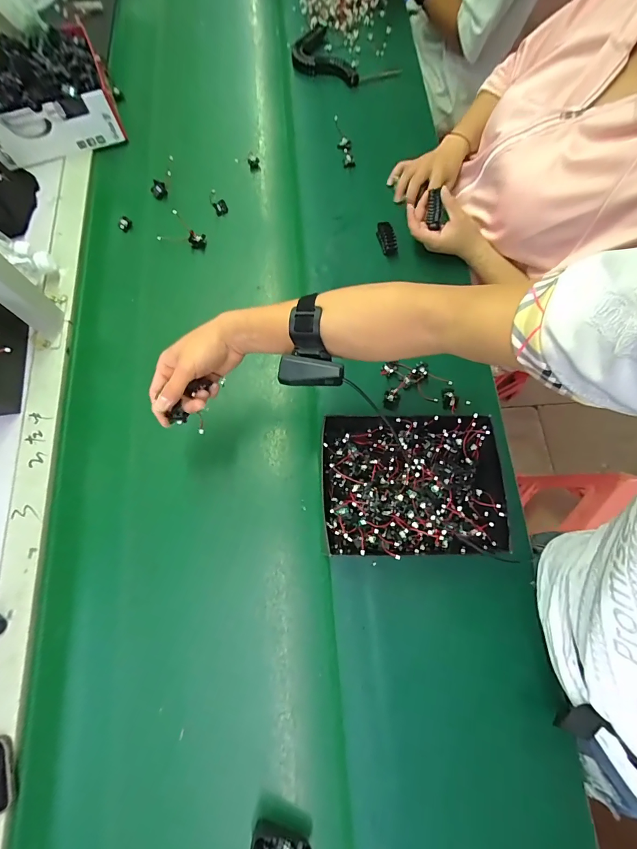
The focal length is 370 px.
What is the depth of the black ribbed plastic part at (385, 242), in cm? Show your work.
Opposite edges: (380, 222), (394, 256)
Physical span ≈ 6.8 cm
Span in pixels = √((394 - 380)² + (256 - 222)²) = 37 px
Distance from the camera = focal length × physical span / span in pixels = 370 × 6.8 / 37 = 68.0 cm
